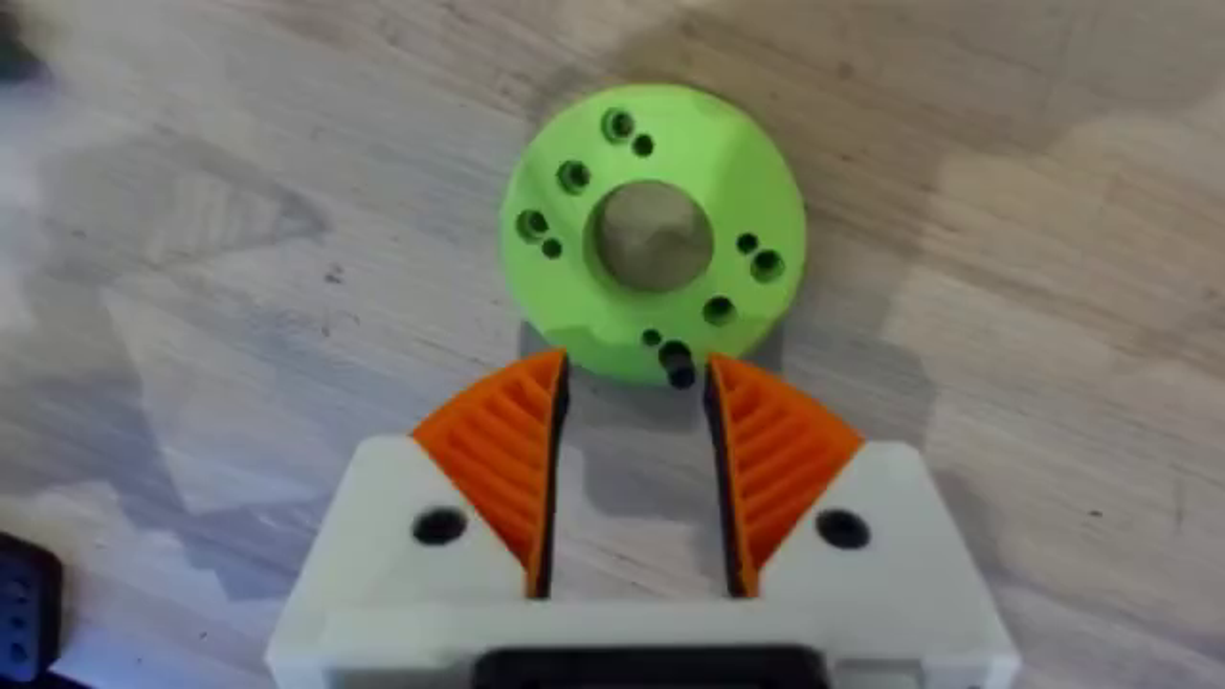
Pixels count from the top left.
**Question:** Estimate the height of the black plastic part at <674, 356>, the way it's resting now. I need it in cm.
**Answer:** It stands 1.8 cm high.

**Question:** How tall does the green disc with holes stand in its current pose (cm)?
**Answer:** It stands 1.7 cm high.

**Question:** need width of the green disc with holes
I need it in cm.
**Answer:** About 8.8 cm, judging by the image.

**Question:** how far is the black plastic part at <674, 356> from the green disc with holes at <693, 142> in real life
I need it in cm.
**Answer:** Best guess: 6.5 cm.

